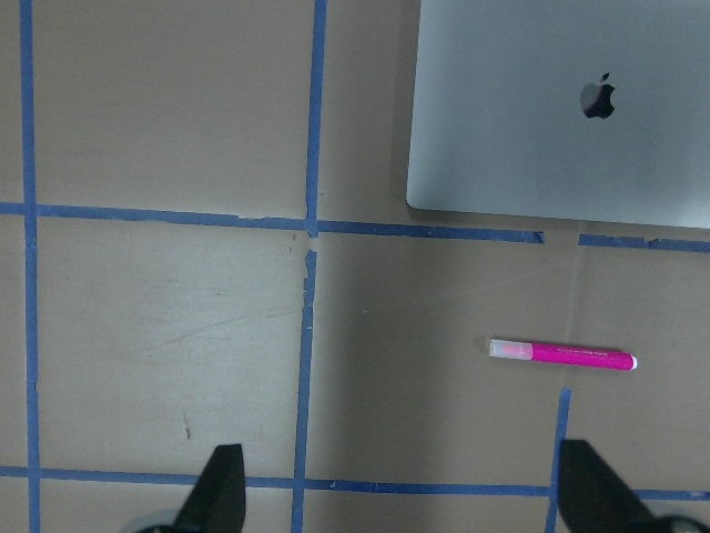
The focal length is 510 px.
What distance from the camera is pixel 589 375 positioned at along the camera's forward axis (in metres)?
0.476

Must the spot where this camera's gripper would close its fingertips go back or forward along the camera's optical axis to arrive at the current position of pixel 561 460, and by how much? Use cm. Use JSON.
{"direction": "back", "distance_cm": 1.9}

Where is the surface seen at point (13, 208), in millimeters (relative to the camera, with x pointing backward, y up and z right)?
(-440, 52, -295)

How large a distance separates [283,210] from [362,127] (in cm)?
9.9

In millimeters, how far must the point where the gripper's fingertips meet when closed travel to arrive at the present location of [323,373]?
313

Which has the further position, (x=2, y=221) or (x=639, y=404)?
(x=639, y=404)

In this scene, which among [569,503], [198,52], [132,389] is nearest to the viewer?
[569,503]

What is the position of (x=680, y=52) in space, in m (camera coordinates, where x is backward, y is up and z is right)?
(-0.430, 0.181, 0.271)

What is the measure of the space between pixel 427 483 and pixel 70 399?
33.6 cm

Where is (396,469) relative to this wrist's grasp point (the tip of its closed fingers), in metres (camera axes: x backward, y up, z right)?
(-0.321, -0.130, 0.024)

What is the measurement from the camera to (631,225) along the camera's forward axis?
1.505 feet

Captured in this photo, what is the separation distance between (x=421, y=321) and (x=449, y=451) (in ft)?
0.418

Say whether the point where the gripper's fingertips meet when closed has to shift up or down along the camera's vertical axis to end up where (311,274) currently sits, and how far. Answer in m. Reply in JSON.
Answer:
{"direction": "up", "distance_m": 0.052}

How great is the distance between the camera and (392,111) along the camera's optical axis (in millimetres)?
440

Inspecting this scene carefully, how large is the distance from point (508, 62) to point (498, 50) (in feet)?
0.043

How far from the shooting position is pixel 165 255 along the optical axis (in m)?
0.450

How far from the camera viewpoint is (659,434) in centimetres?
48.6

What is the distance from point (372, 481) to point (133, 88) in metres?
0.407

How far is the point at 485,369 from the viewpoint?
0.472m

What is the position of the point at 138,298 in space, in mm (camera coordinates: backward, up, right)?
(-454, -26, -194)

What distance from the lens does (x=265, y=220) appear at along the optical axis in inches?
17.66

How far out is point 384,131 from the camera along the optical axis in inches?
17.39

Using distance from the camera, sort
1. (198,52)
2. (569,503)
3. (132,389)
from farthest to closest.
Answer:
(132,389) → (198,52) → (569,503)

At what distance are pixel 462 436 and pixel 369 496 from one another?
0.103 metres

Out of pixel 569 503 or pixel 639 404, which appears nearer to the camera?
pixel 569 503

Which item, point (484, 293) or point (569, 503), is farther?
point (484, 293)

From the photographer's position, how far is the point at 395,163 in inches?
17.54
